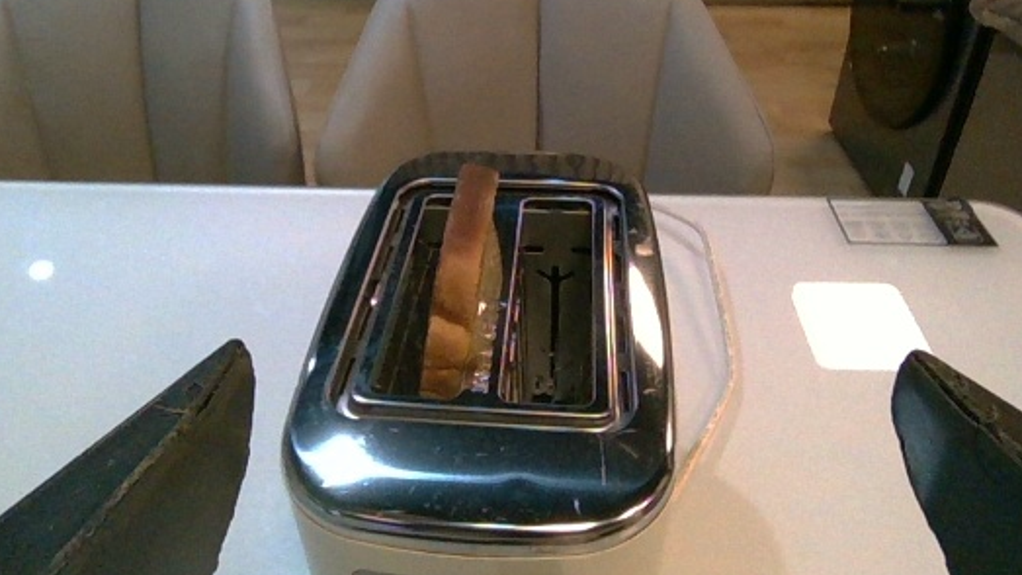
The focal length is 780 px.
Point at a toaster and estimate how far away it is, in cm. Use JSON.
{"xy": [475, 523], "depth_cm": 26.6}
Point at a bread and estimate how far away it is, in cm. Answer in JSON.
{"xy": [462, 302], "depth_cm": 33.0}
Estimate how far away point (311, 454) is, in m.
0.29
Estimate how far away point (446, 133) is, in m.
0.93
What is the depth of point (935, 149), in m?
1.82
